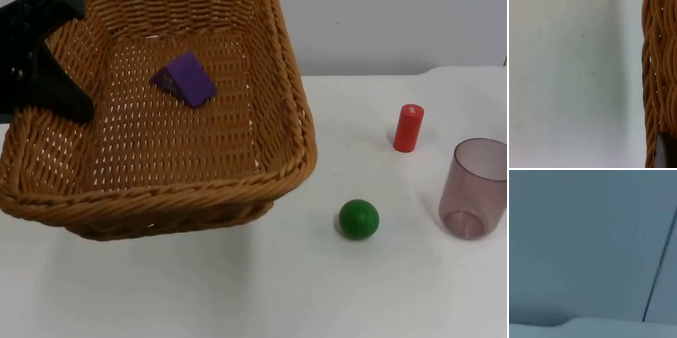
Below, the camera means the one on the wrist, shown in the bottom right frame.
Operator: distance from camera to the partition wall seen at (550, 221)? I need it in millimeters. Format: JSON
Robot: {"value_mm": 546}
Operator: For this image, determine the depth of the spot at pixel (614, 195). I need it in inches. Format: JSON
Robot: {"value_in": 20}
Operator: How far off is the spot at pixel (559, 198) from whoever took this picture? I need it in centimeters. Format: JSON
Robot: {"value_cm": 52}
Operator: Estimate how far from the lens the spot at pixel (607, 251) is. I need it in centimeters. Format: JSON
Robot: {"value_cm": 58}
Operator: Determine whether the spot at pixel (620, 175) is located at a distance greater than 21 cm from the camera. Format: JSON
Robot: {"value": true}
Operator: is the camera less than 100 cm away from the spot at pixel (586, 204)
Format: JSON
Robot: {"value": true}
